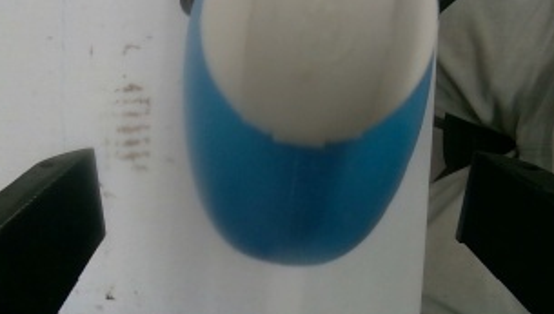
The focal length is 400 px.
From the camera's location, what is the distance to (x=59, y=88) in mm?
316

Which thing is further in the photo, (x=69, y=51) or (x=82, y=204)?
(x=69, y=51)

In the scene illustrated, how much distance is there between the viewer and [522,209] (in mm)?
81

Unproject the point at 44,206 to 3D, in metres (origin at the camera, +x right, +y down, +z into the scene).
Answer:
(-0.044, 0.009, 0.070)

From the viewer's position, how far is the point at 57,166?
0.263ft

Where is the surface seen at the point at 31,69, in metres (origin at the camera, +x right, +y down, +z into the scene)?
(-0.208, -0.074, 0.315)

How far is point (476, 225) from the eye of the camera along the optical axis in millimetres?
94

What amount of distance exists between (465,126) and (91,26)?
44.8cm

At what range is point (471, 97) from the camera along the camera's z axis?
0.465 m

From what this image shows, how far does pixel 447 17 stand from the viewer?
441mm

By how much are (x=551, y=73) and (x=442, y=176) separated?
0.157 meters

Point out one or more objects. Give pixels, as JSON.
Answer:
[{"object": "white cap", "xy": [318, 35]}]

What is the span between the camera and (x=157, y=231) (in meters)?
0.322

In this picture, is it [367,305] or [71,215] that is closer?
[71,215]

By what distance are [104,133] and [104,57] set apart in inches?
2.48

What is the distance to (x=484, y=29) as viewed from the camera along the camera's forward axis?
43.1 centimetres

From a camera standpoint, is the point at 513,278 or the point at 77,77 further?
the point at 77,77

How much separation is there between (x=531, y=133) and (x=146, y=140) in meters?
0.412
